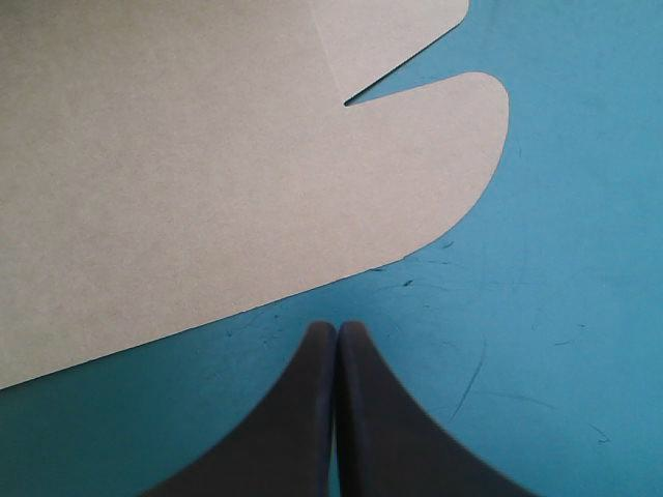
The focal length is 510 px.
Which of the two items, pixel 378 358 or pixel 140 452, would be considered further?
pixel 140 452

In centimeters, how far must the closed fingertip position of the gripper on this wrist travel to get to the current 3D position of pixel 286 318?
17.6

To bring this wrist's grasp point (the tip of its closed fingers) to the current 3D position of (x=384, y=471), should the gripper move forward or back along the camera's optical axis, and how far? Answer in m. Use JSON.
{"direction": "back", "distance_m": 0.058}

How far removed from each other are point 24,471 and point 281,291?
0.17m

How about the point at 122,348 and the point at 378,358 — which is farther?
the point at 122,348

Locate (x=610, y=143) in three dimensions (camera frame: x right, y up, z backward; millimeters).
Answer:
(169, 49, -312)

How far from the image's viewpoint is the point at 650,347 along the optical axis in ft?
0.97

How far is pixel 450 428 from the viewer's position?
0.29 metres

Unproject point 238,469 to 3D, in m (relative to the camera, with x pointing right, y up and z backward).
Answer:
(-0.011, -0.031, -0.064)

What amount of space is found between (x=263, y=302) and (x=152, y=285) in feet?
0.21

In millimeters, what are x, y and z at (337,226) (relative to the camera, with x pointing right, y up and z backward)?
(4, -1, -303)

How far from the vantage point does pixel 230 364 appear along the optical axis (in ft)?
0.96

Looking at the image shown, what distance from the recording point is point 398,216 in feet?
1.00

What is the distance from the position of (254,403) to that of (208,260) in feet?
0.28

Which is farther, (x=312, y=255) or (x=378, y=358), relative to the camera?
(x=312, y=255)

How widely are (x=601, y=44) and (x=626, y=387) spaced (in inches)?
8.12

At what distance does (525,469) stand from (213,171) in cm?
24.5

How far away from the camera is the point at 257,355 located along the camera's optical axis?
0.960ft

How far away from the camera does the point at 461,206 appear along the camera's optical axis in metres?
0.30

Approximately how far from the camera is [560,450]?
286 mm

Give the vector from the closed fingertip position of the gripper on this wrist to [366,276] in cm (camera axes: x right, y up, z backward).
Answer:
(2.0, 0.1, -17.7)

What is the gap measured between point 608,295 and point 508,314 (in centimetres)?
6.0

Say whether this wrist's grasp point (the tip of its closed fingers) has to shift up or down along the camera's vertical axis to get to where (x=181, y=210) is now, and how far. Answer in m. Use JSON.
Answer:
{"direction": "up", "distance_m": 0.040}

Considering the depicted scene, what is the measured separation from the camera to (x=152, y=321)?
29.5cm

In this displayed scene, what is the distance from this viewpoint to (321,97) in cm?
31.5
